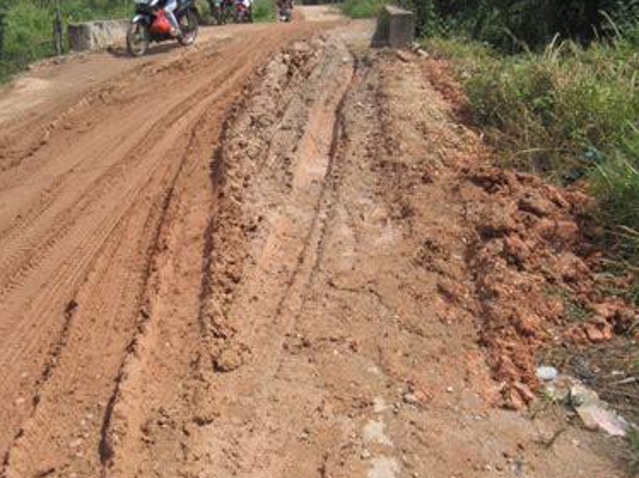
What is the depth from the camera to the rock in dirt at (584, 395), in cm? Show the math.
Opposite edges: (569, 397), (599, 397)
Physical size parallel to the image plane ≈ 13.8 cm
Apparent size = 599 − 569 = 30 px
Focal length ≈ 720 px
Distance = focal length × physical size ÷ apparent size = 720 × 13.8 ÷ 30 = 331.2 cm
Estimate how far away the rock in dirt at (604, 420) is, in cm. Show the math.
Opposite edges: (575, 410), (626, 428)
Physical size parallel to the image plane ≈ 24.3 cm
Apparent size = √((626 − 575)² + (428 − 410)²) = 54 px
Distance = focal length × physical size ÷ apparent size = 720 × 24.3 ÷ 54 = 324.0 cm
